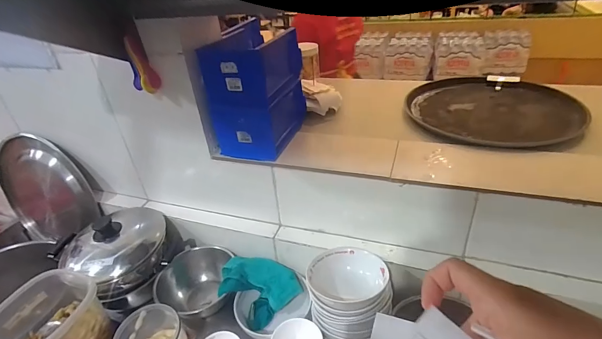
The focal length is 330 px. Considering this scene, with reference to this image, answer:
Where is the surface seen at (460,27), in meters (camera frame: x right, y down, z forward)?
(1.023, -0.912, 2.141)

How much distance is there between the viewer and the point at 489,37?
204.9cm

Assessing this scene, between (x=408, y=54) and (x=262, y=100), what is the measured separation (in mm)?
1663

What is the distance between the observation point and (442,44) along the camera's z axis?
1995 mm

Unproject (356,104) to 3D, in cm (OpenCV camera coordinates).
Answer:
(14.8, -17.4, 89.6)

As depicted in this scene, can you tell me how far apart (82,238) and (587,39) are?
265.7 centimetres

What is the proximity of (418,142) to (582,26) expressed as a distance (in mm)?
2001

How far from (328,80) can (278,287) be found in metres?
0.635

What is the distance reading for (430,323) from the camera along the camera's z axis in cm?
22.8

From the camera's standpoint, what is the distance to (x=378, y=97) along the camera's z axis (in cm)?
90.9

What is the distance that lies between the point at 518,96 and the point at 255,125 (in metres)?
0.666

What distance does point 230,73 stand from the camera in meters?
0.622

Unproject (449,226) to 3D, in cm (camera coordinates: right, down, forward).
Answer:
(29.6, 11.3, 66.5)

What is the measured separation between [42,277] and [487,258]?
2.939ft

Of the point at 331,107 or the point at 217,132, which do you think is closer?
the point at 217,132

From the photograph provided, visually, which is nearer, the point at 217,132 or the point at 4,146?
the point at 217,132

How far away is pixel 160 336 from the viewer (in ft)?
2.303

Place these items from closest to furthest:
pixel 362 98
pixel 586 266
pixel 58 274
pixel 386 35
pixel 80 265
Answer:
pixel 586 266
pixel 58 274
pixel 80 265
pixel 362 98
pixel 386 35

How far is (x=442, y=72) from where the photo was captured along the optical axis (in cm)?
202.9

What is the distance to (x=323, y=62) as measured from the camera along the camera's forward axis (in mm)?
1493

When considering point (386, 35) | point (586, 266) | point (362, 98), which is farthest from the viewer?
point (386, 35)

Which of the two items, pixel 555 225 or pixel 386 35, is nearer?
pixel 555 225

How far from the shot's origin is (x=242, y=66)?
617mm
